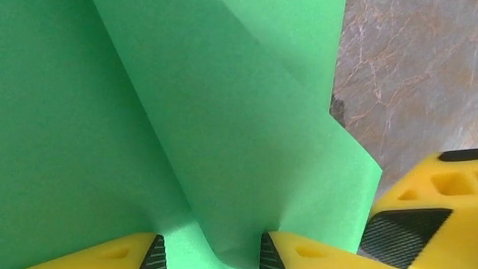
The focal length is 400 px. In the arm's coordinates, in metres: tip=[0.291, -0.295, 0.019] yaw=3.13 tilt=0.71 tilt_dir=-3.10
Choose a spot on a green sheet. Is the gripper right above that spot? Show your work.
Green sheet: at (116, 23)
Spot straight below the gripper: (197, 237)
Gap right in the picture: about -0.015 m
Gap up in the picture: about 0.055 m
Picture right, in the arm's axes = (cos(yaw), sin(yaw)) = (cos(3.13), sin(3.13)) = (-1.000, 0.012)
Picture up, in the arm's axes = (-sin(yaw), cos(yaw)) = (-0.012, -1.000)
Move = gap right * picture right + gap up * picture up = -0.015 * (-1.000, 0.012) + 0.055 * (-0.012, -1.000) = (0.014, -0.055) m
New position = tip + move = (0.291, -0.295) + (0.014, -0.055) = (0.305, -0.350) m
Distance to move = sqrt(0.014^2 + (-0.055)^2) = 0.057 m
Lined up (within 0.02 m)? 0.057 >= 0.02, so no
